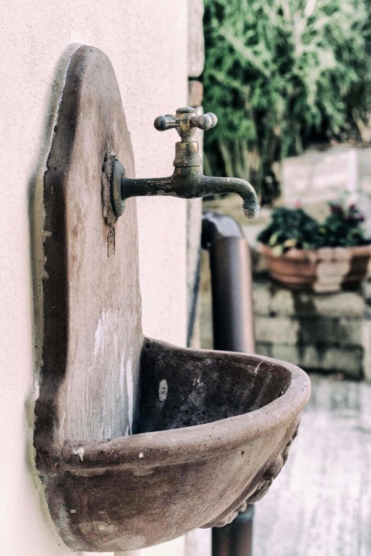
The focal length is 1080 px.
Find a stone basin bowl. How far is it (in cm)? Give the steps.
Pixel: (181, 450)
Opposite edges: (62, 534), (299, 369)
Size in pixels = √((299 − 62)² + (534 − 369)²) = 289 px
Physical size ≈ 31.0 cm
Depth = focal length × physical size / size in pixels = 1080 × 31.0 / 289 = 115.8 cm
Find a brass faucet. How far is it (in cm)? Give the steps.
Pixel: (183, 169)
Opposite edges: (113, 169), (247, 181)
Size in pixels = √((247 − 113)² + (181 − 169)²) = 135 px
Physical size ≈ 15.6 cm
Depth = focal length × physical size / size in pixels = 1080 × 15.6 / 135 = 124.8 cm
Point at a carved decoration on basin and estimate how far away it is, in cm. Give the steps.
Pixel: (258, 487)
Opposite edges: (206, 527), (299, 422)
Size in pixels = √((299 − 206)² + (527 − 422)²) = 140 px
Physical size ≈ 16.4 cm
Depth = focal length × physical size / size in pixels = 1080 × 16.4 / 140 = 126.5 cm
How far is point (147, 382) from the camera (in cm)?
146.6
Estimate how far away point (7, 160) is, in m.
1.06
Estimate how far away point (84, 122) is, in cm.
117.2
